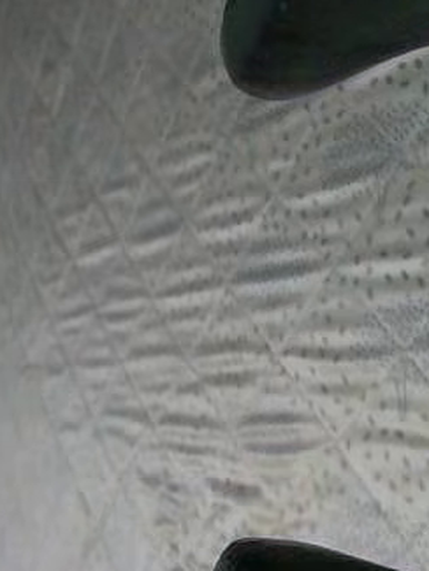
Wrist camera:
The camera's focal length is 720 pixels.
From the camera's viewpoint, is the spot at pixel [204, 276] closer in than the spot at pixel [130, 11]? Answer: yes
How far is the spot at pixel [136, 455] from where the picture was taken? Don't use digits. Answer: seventy-seven centimetres
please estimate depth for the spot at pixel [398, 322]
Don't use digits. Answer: fifty-one centimetres
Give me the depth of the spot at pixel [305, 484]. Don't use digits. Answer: fifty-seven centimetres
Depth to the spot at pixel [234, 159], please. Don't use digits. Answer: sixty-seven centimetres
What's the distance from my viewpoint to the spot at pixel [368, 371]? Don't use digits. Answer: fifty-three centimetres
